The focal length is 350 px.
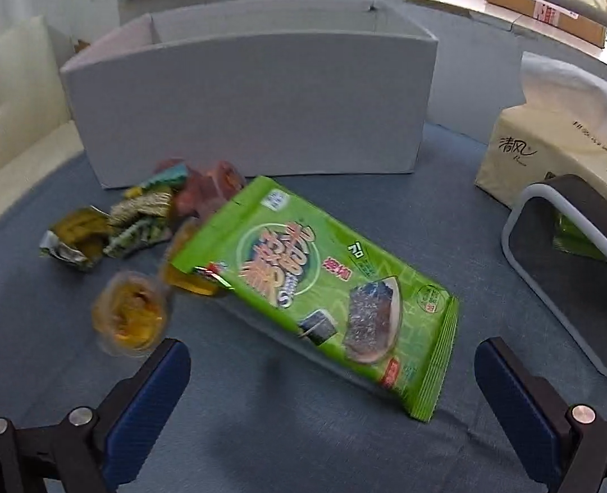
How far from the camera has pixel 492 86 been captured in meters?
0.347

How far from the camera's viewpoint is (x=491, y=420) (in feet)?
0.474

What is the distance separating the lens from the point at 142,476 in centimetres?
13.1

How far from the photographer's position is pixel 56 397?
0.509 feet

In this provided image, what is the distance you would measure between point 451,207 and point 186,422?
236 mm

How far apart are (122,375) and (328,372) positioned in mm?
117

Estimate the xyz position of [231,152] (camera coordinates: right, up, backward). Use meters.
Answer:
(-0.057, 0.074, -0.261)

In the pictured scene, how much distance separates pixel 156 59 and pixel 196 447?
0.779 ft

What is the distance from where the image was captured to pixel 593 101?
0.162 metres

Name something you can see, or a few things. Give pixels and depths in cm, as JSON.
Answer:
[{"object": "large green seaweed bag", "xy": [330, 293], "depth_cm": 17.1}, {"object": "blue table cloth", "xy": [279, 473], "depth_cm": 13.7}, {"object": "yellow jelly cup", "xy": [131, 315], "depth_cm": 16.8}, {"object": "tissue pack", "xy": [571, 153], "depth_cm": 18.0}, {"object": "white open box", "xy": [251, 108], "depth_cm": 23.3}]

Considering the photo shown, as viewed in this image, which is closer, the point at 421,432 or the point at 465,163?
the point at 421,432

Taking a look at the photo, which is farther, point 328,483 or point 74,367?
point 74,367

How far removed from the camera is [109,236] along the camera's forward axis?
0.733ft

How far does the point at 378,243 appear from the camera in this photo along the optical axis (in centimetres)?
23.1

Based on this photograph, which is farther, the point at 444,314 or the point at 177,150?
the point at 177,150

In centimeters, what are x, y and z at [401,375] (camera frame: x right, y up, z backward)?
(4.6, -6.3, -15.4)

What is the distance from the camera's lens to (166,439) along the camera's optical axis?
0.147 m

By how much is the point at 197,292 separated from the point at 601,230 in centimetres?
23.7
